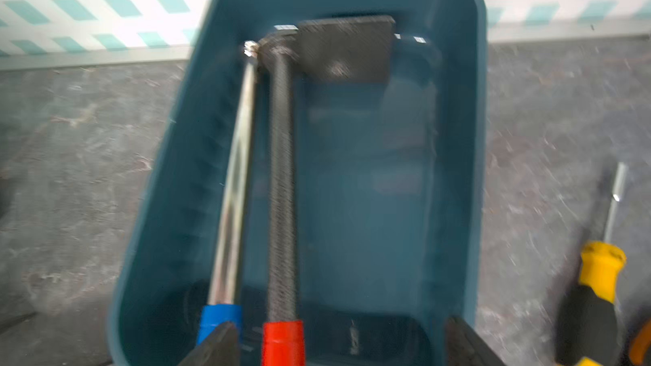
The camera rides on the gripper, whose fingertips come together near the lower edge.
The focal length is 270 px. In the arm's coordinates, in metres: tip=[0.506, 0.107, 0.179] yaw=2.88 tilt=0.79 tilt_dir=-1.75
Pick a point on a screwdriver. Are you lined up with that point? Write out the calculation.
Screwdriver: at (585, 343)
Where the gripper would land if lowered straight down: (354, 311)
Gap right in the picture ≈ 0.173 m
Gap up in the picture ≈ -0.017 m
Picture right, in the arm's axes = (cos(yaw), sin(yaw)) = (cos(2.88), sin(2.88)) = (-0.966, 0.259)
Picture up, in the arm's axes = (-sin(yaw), cos(yaw)) = (-0.259, -0.966)
Move = gap right × picture right + gap up × picture up = 0.173 × (-0.966, 0.259) + (-0.017) × (-0.259, -0.966) = (-0.163, 0.061) m
Goal = tip + move = (0.506, 0.107) + (-0.163, 0.061) = (0.343, 0.168) m
Length of the move = √((-0.163)² + 0.061²) = 0.174 m
Lined up (within 0.02 m)? 0.174 ≥ 0.02, so no
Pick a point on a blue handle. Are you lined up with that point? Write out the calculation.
Blue handle: at (224, 312)
Where the gripper would land if lowered straight down: (354, 311)
Gap right in the picture ≈ -0.085 m
Gap up in the picture ≈ 0.003 m
Picture right, in the arm's axes = (cos(yaw), sin(yaw)) = (cos(2.88), sin(2.88)) = (-0.966, 0.259)
Picture up, in the arm's axes = (-sin(yaw), cos(yaw)) = (-0.259, -0.966)
Move = gap right × picture right + gap up × picture up = -0.085 × (-0.966, 0.259) + 0.003 × (-0.259, -0.966) = (0.081, -0.025) m
Goal = tip + move = (0.506, 0.107) + (0.081, -0.025) = (0.587, 0.082) m
Length of the move = √(0.081² + (-0.025)²) = 0.085 m
Lined up (within 0.02 m)? 0.085 ≥ 0.02, so no
